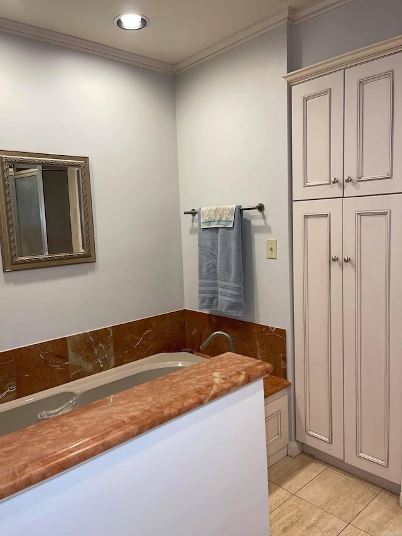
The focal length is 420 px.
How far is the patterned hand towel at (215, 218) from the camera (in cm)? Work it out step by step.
Edge pixels: (199, 217), (234, 216)
Physical size ≈ 21.3 cm
Size in the image = √((234 - 199)² + (217 - 216)²) = 35 px
Distance = focal length · physical size / size in the image = 420 · 21.3 / 35 = 255.6 cm
